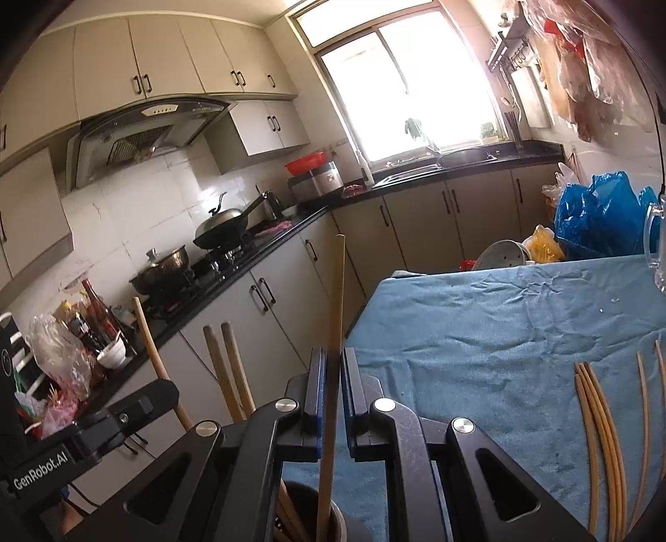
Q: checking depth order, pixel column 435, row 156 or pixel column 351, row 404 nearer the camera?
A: pixel column 351, row 404
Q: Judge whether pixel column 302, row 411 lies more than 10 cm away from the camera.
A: no
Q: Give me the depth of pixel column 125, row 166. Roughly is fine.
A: 93 cm
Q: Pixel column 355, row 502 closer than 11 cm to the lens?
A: no
